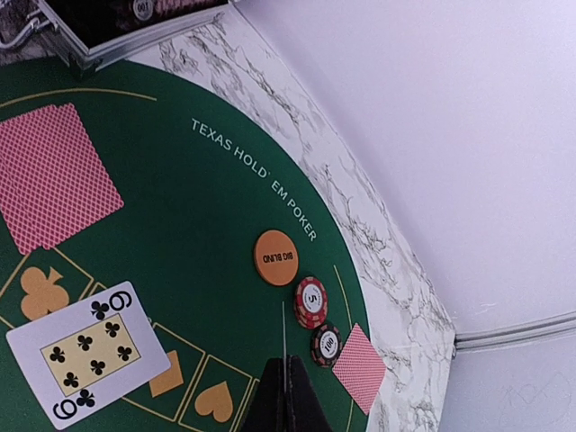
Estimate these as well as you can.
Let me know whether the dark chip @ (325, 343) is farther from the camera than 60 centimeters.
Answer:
no
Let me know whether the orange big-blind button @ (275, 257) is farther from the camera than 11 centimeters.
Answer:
yes
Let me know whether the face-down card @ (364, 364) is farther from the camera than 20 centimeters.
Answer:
yes
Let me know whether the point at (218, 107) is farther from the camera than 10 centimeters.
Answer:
yes
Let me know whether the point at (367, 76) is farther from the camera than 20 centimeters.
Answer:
yes
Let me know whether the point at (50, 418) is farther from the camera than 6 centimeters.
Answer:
yes
